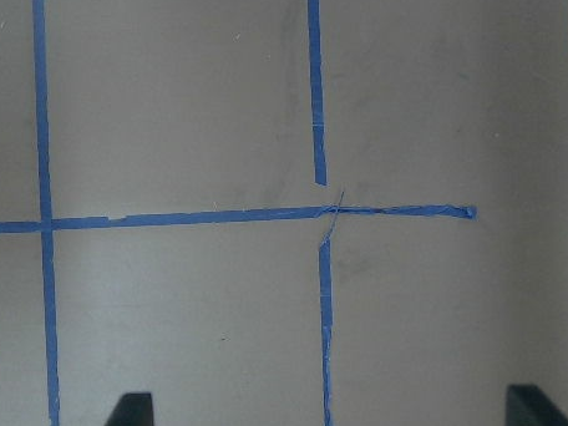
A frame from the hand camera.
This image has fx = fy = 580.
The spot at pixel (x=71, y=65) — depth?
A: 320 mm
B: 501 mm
B
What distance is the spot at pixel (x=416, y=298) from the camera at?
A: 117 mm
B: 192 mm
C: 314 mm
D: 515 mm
D
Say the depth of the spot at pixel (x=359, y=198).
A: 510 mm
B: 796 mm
A
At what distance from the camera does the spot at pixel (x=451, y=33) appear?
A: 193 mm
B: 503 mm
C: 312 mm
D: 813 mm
B
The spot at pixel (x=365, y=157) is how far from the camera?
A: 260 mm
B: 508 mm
B
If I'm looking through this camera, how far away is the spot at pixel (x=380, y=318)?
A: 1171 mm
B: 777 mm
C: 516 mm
C
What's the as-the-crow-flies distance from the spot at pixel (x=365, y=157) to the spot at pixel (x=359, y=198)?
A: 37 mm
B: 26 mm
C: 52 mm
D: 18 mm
A
